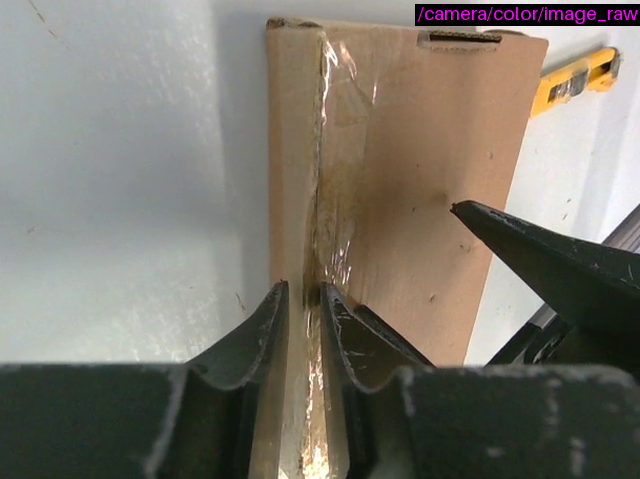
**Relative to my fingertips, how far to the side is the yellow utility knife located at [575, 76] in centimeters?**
18.5 right

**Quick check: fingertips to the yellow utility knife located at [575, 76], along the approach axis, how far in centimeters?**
17.3

